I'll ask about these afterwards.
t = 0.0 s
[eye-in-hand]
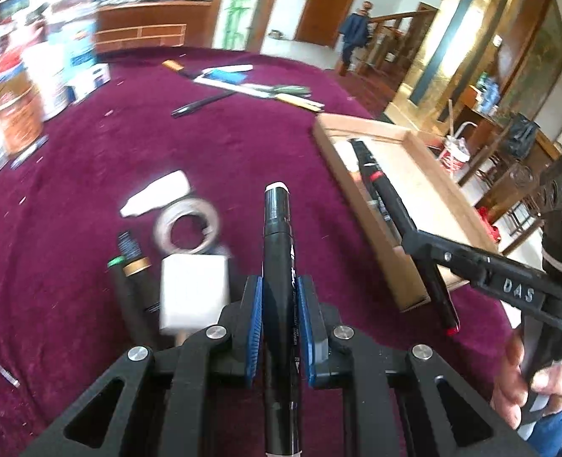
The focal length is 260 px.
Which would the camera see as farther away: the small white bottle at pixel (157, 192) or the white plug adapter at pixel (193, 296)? The small white bottle
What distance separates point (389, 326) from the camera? Approx. 228 mm
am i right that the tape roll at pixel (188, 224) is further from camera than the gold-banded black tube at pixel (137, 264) Yes
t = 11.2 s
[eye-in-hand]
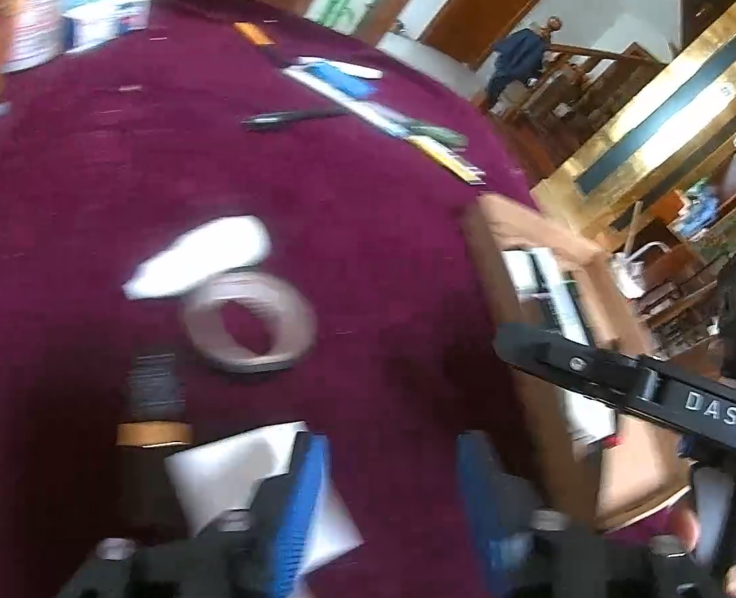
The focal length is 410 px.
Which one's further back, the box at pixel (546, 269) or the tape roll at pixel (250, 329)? The box
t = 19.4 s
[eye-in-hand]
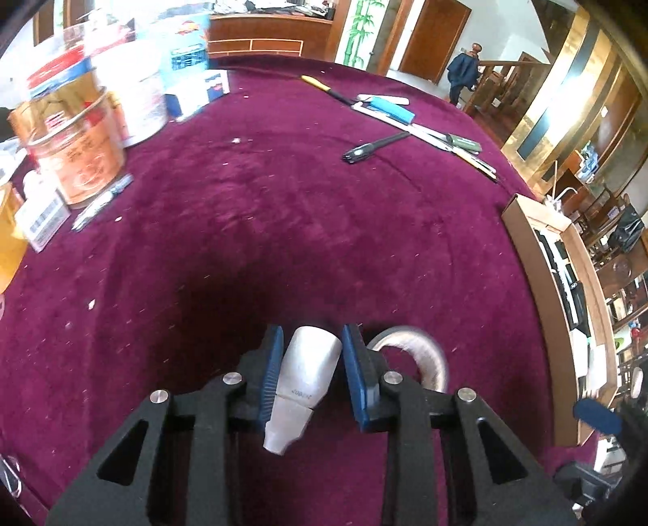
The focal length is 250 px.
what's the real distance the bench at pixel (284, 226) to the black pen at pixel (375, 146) Approx. 150 mm
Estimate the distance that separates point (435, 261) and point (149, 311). Approx. 208 mm
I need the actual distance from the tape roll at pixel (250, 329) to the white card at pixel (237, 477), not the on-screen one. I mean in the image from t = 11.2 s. Approx. 84 mm
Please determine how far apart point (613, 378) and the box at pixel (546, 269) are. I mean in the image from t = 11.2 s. Approx. 288 mm
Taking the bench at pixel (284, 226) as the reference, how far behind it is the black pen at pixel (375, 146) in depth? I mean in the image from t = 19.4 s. Approx. 69 mm
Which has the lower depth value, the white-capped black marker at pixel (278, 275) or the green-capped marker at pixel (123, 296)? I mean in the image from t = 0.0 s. The white-capped black marker
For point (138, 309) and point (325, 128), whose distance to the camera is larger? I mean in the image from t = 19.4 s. Point (325, 128)
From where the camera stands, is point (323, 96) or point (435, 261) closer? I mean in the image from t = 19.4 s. Point (435, 261)
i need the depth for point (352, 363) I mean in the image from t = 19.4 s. Approx. 89 mm
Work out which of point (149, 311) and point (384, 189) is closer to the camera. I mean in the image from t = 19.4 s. Point (149, 311)
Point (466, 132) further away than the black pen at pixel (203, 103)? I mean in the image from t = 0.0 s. Yes
